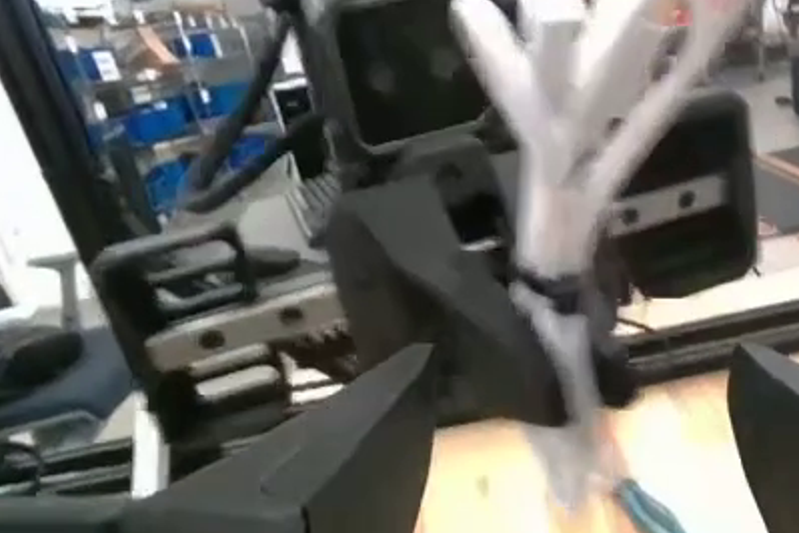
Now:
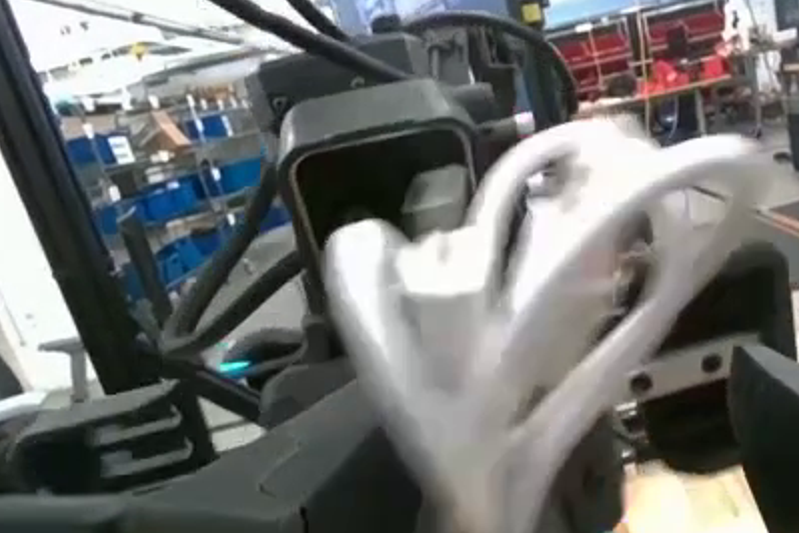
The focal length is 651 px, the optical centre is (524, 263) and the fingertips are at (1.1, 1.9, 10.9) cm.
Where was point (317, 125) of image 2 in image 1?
out of view
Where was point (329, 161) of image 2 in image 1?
[358, 17]
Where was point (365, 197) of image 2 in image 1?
[393, 54]
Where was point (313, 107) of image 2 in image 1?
out of view
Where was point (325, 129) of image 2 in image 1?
out of view
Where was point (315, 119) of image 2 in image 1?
out of view
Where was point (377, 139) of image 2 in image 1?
out of view
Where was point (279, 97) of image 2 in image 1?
out of view
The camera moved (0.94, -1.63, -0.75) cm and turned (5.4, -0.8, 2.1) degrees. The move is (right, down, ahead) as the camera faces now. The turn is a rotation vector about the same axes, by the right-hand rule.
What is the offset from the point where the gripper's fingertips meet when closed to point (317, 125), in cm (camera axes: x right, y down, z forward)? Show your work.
Match in image 1: out of view, so can't triangulate
Depth ≈ 15.1 cm
Right of the camera = (x − centre x) × depth ÷ focal length = (317 − 524) × 15.1 ÷ 651 = -4.8 cm
Down from the camera = (y − centre y) × depth ÷ focal length = (125 − 263) × 15.1 ÷ 651 = -3.2 cm
From the fingertips = (right, down, depth) − fingertips = (-4.8, -3.2, 15.1) − (1.1, 1.9, 10.9) = (-5.9, -5.1, 4.2) cm
Between the fingers? no
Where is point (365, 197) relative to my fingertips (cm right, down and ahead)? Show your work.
Match in image 1: (393, 54)
Lens distortion: small
Corrected for the turn = (393, 54) rotated by (-5.4, 0.8, -2.1) degrees = (399, 125)
Disparity in y = 125 − 197 = -72 px
Pixels from centre = 125 − 263 = -138 px
Depth = (focal length × move down − pixels from centre × move ahead) ÷ disparity = (651 × (-1.63) − (-138) × (-0.75)) ÷ (-72) = (-1061.13 − 103.5) ÷ (-72) = -1164.63 ÷ (-72) = 16.2 cm
Right of the camera = (x − centre x) × depth ÷ focal length = (365 − 524) × 16.2 ÷ 651 = -4.0 cm
Down from the camera = (y − centre y) × depth ÷ focal length = (197 − 263) × 16.2 ÷ 651 = -1.6 cm
From the fingertips = (right, down, depth) − fingertips = (-4.0, -1.6, 16.2) − (1.1, 1.9, 10.9) = (-5.1, -3.5, 5.3) cm
Between the fingers? no
